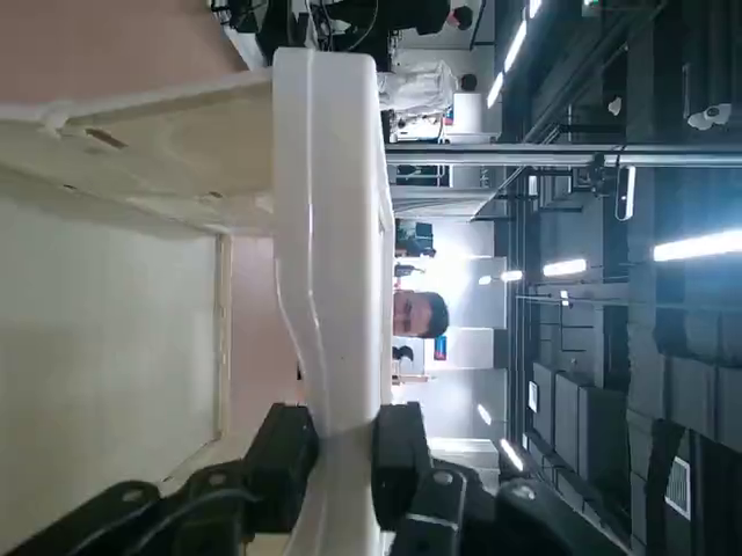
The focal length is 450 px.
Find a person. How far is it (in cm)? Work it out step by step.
Position in the image: (420, 313)
Opposite edges: (420, 292), (420, 337)
Size in the image = 337 − 292 = 45 px
Real size ≈ 16.2 cm
Distance = focal length × real size / size in the image = 450 × 16.2 / 45 = 162.0 cm
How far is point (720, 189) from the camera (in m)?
3.099
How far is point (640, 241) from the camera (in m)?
3.954
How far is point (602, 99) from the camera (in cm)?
475.7
